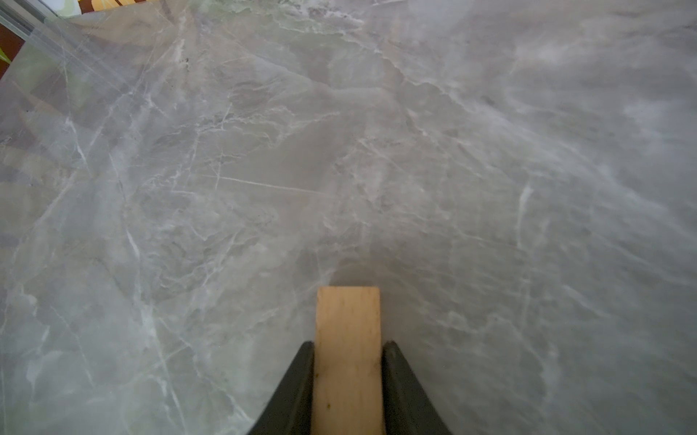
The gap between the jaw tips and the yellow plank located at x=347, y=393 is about 1.4 centimeters.
